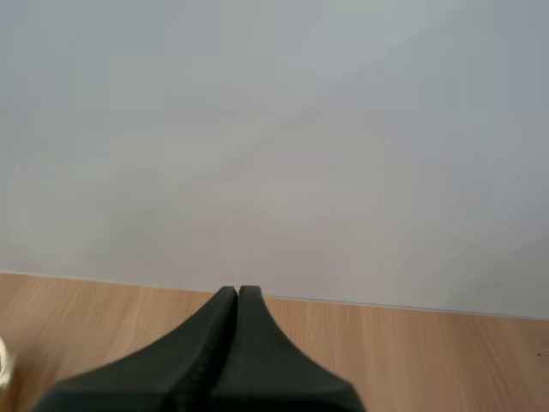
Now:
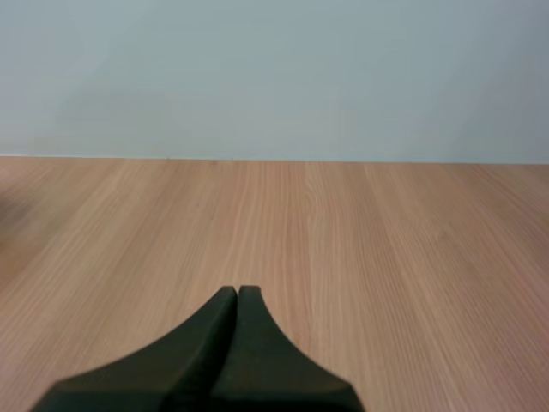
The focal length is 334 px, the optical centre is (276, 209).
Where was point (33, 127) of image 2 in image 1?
[58, 262]
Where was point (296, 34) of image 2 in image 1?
[301, 227]
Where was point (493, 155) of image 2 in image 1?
[489, 309]
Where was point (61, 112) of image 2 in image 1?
[81, 255]
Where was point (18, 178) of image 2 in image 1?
[48, 314]
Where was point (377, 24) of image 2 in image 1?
[382, 226]
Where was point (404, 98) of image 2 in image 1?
[405, 271]
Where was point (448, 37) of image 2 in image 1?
[452, 238]
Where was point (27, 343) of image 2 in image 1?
out of view
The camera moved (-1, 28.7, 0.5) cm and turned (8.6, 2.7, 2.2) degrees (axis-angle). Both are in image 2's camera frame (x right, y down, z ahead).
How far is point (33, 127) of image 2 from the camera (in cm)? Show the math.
In image 1: (58, 262)
Lens distortion: small
With the camera's turn undone = (58, 262) rotated by (-8.6, -2.7, -2.2) degrees = (29, 327)
Disparity in y = 327 - 127 = 200 px
Pixels from centre = 327 - 209 = 118 px
Depth = (focal length * move down - pixels from centre * move ahead) / disparity = (334 * 28.7 - 118 * 0.5) / 200 = (9585.8 - 59) / 200 = 9526.8 / 200 = 47.6 cm
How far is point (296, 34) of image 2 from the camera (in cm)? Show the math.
In image 1: (301, 227)
Lens distortion: small
With the camera's turn undone = (301, 227) rotated by (-8.6, -2.7, -2.2) degrees = (287, 277)
Disparity in y = 277 - 34 = 243 px
Pixels from centre = 277 - 209 = 68 px
Depth = (focal length * move down - pixels from centre * move ahead) / disparity = (334 * 28.7 - 68 * 0.5) / 243 = (9585.8 - 34) / 243 = 9551.8 / 243 = 39.3 cm
